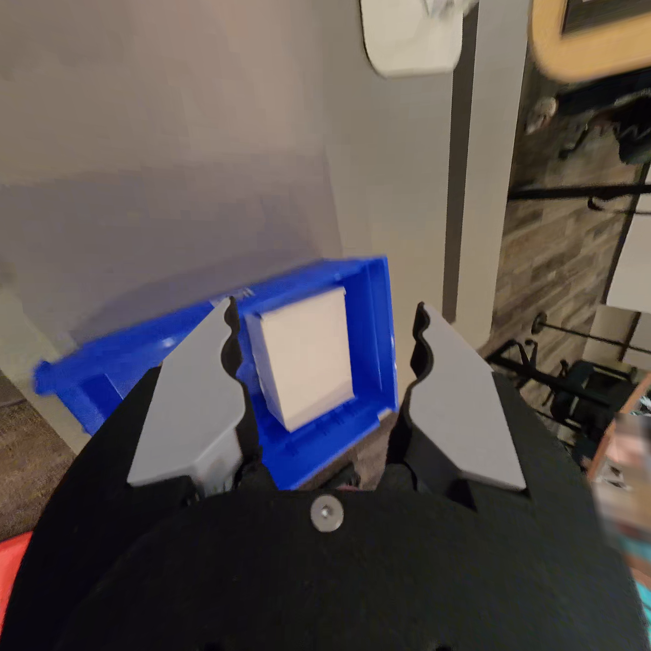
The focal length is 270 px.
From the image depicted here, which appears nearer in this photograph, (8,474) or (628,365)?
(8,474)

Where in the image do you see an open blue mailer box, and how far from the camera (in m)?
[373,338], 0.338 m

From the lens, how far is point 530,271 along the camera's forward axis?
2.314 metres

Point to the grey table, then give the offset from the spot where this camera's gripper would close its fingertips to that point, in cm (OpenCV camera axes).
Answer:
(176, 141), offset (-13.0, -14.5, 8.4)

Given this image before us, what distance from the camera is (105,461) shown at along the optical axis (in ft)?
0.201

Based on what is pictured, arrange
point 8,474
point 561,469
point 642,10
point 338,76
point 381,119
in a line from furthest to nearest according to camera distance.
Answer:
point 8,474
point 381,119
point 338,76
point 642,10
point 561,469

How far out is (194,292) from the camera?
0.926 feet

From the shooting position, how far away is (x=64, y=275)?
0.224 meters

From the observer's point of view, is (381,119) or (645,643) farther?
(381,119)

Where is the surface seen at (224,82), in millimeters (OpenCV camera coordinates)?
(-90, -216, 242)

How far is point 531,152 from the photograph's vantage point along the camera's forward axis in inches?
69.51

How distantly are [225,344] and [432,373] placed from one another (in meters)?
0.071

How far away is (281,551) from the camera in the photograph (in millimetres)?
45

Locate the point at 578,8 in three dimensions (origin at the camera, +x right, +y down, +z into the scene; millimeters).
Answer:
(187, -234, 202)

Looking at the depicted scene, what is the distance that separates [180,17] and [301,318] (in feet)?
0.863

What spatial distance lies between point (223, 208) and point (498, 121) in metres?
0.487

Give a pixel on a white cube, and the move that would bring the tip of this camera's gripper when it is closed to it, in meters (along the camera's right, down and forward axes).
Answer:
(306,359), offset (-0.022, 0.054, 0.164)

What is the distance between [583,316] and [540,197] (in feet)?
9.602

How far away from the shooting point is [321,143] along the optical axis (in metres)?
0.307

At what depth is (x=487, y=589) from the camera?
4.1 cm
